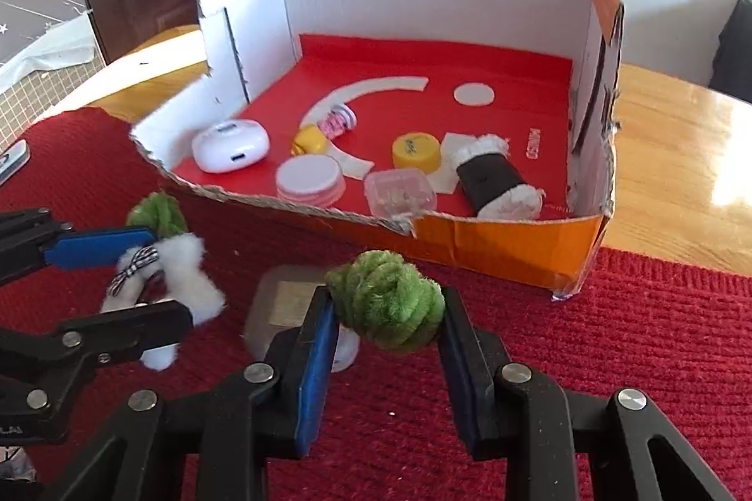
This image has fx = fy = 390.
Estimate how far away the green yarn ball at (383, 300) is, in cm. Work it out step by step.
Real size ≈ 2.6 cm
Opposite edges: (358, 335), (411, 263)
Apparent size = √((411 − 358)² + (335 − 263)²) = 89 px
Depth = focal length × real size / apparent size = 390 × 2.6 / 89 = 11.4 cm
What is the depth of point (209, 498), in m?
0.045
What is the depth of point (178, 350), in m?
0.168
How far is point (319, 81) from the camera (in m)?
0.320
